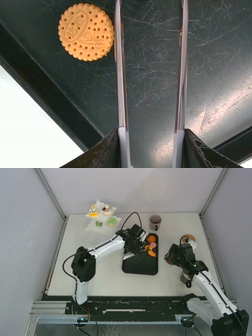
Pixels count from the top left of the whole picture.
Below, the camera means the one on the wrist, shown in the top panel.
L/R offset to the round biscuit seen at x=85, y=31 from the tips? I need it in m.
0.058 meters left
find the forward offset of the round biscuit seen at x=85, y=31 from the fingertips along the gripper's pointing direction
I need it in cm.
Roughly 9.1 centimeters
